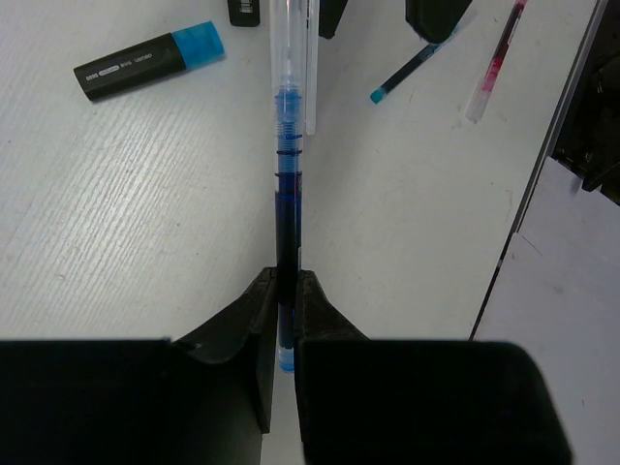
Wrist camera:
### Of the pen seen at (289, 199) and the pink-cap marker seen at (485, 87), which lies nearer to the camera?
The closer one is the pen.

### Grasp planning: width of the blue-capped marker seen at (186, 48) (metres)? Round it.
Something like 0.03 metres.

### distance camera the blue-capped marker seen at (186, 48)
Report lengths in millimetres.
Roughly 277 millimetres.

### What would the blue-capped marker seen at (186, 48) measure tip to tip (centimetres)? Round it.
Approximately 10 centimetres.

